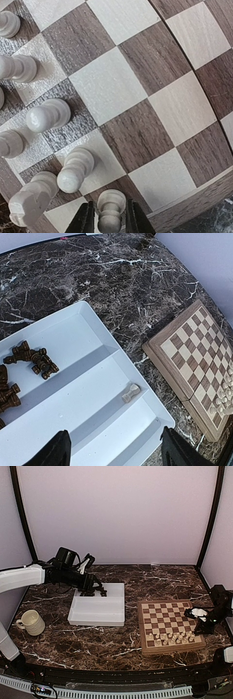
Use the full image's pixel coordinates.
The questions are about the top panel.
### Range to the cream pawn located at x=111, y=211? In centimetres, please. Leave out the unit.
8.9

